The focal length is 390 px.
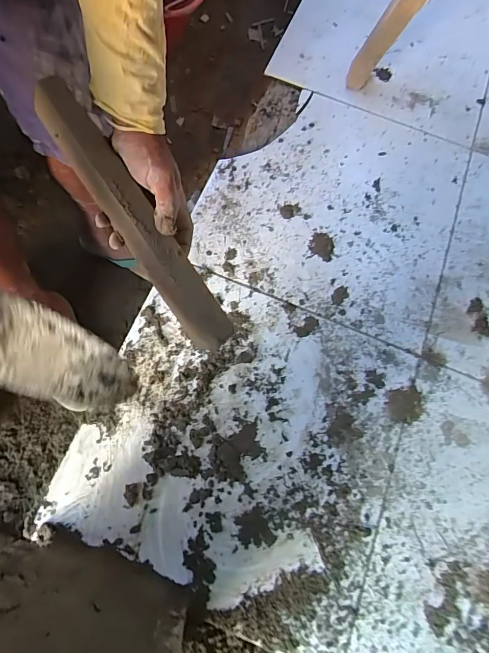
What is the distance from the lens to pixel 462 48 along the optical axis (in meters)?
1.029

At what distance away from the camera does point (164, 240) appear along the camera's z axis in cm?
41.4

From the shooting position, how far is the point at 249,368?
684 millimetres

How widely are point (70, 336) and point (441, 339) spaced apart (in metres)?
0.647

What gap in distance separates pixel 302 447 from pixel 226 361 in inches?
7.45

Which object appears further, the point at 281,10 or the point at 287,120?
the point at 281,10

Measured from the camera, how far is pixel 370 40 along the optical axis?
78.4cm

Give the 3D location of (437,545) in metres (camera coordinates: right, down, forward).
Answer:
(0.302, 0.339, 0.637)

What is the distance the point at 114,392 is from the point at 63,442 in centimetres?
52.5

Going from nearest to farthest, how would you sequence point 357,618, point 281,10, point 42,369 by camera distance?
point 42,369 → point 357,618 → point 281,10

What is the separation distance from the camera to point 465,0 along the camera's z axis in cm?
113.2

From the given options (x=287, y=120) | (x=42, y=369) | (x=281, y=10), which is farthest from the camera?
(x=281, y=10)

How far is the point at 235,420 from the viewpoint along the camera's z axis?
26.05 inches

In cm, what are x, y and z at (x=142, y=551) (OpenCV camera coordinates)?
(-15.3, 33.4, 60.5)

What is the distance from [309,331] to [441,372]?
24.5 centimetres

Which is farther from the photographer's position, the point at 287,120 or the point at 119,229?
the point at 287,120

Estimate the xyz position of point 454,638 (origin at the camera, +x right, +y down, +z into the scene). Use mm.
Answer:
(308, 454, 607)

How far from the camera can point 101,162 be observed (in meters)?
0.400

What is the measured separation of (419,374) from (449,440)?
115 millimetres

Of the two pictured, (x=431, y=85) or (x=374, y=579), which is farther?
(x=431, y=85)

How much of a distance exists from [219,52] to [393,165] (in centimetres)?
69.6

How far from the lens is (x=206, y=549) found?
2.006ft

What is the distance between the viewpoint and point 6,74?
17.38 inches
